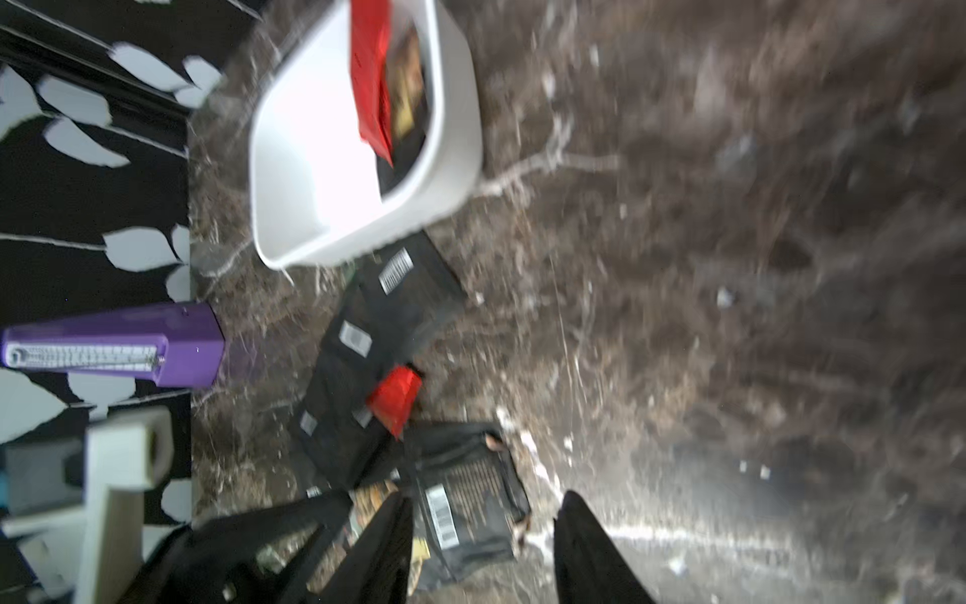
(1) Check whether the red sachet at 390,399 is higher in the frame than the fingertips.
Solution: Yes.
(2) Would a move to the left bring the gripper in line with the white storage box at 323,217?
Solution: Yes
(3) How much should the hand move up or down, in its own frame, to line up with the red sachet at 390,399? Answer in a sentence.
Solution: The up/down move of the end effector in its own frame that lines it up with the red sachet at 390,399 is 104 mm down.
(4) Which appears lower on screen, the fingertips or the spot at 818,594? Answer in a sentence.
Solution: In the photo, the spot at 818,594 appears lower than the fingertips.
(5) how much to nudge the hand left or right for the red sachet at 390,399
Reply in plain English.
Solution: 76 mm left to line up with the red sachet at 390,399.
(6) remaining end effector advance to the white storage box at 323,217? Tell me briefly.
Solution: About 309 mm.
